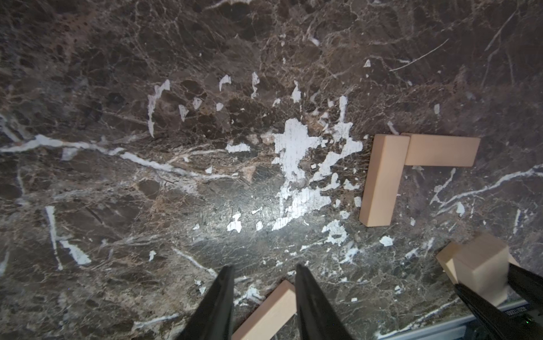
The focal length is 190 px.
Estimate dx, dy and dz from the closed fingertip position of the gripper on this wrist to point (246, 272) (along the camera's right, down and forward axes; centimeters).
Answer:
(-2.1, 5.1, 10.6)

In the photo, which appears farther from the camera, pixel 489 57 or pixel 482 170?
pixel 482 170

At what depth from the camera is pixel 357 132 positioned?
7.35 inches

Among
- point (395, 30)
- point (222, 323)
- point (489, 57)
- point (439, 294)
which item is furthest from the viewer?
point (439, 294)

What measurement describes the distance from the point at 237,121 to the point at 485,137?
0.938 feet

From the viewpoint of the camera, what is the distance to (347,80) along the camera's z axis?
17.2 centimetres

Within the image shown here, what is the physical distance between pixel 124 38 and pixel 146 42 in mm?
14

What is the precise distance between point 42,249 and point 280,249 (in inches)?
8.10

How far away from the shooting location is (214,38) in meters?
0.144

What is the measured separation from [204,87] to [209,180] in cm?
7.2

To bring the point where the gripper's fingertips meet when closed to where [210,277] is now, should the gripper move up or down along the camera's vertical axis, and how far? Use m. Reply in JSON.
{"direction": "down", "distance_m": 0.052}

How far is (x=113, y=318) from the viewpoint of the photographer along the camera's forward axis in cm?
18.4

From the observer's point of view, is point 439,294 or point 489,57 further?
point 439,294

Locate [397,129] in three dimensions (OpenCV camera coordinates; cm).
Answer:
(13.4, -3.9, 19.5)

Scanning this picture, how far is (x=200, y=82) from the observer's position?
14.9 cm

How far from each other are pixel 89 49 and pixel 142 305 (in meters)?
0.209

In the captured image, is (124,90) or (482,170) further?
(482,170)

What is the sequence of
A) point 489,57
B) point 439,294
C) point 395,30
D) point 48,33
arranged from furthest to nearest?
point 439,294 → point 489,57 → point 395,30 → point 48,33

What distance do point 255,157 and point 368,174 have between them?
120 millimetres

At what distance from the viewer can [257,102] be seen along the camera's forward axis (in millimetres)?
162

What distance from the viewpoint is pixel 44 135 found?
13.8cm

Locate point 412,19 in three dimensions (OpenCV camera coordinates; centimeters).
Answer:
(13.1, -12.6, 17.0)

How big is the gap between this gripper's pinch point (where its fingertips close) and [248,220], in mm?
93

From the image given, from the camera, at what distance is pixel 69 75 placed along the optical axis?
0.132 metres

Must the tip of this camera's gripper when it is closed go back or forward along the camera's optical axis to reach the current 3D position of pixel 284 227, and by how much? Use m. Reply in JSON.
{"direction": "forward", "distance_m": 0.101}

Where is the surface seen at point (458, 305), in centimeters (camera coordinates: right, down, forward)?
(29.5, 19.3, 29.1)

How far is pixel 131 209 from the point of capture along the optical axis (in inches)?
6.40
